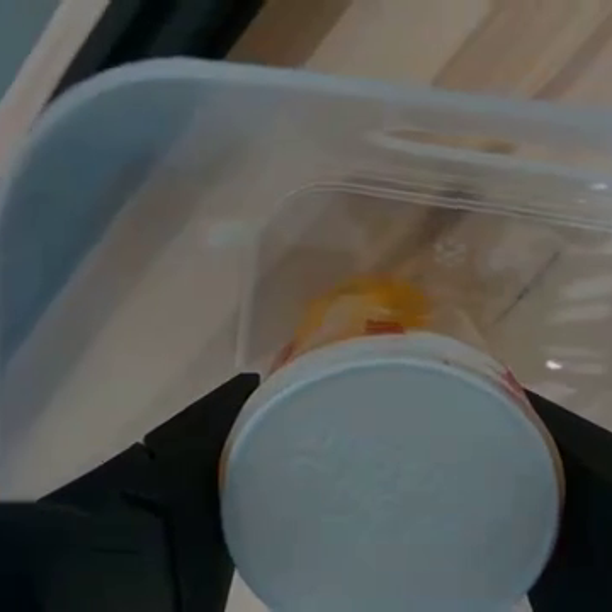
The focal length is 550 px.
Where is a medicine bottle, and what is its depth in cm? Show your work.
Location: (391, 485)
Opposite edges: (226, 444), (553, 444)
Apparent size = 553 − 226 = 327 px
True size ≈ 3.9 cm
Depth = focal length × true size ÷ apparent size = 550 × 3.9 ÷ 327 = 6.6 cm
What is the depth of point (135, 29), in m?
0.11
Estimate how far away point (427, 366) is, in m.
0.06
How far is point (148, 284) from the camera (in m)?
0.14
